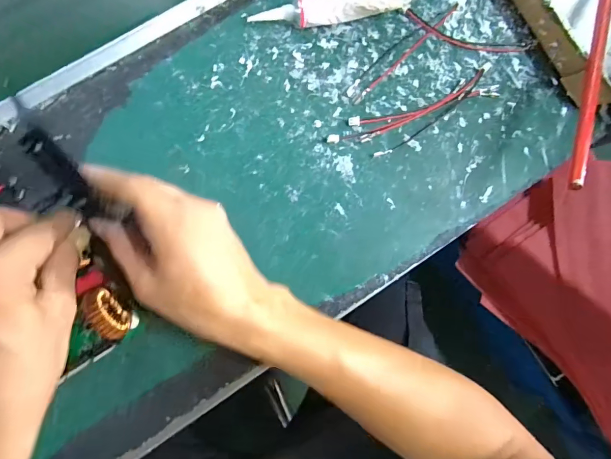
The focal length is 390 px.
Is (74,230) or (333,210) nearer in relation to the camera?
(74,230)

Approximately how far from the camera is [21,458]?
0.221 meters

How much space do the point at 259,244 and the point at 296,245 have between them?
3.0 cm

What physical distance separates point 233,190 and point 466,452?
25.4 centimetres

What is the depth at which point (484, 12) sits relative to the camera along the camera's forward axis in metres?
0.352

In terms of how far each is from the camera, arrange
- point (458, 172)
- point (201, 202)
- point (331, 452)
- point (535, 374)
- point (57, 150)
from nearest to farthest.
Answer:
point (201, 202) < point (57, 150) < point (458, 172) < point (535, 374) < point (331, 452)

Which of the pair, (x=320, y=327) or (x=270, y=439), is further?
(x=270, y=439)

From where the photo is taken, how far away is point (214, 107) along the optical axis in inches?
12.59

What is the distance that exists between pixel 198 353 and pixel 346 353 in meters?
0.123

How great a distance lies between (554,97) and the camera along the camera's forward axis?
359 millimetres

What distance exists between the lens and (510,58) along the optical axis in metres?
0.356

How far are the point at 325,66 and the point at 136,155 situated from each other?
17.2 cm

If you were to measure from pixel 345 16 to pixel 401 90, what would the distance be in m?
0.076

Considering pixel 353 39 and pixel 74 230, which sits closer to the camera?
pixel 74 230

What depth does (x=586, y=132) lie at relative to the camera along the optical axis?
0.963 ft

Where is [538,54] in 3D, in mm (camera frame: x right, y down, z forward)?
(214, -161, 358)

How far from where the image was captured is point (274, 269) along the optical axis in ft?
1.051

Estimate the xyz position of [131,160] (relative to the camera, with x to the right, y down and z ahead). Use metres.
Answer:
(-0.138, -0.055, 0.311)

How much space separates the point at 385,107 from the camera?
0.337 metres

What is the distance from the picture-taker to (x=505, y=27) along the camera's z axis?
35.4cm

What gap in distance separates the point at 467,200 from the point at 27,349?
0.330 m

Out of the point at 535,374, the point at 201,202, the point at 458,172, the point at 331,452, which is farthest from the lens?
the point at 331,452

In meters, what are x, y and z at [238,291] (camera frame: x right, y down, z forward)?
(-0.043, 0.040, 0.255)
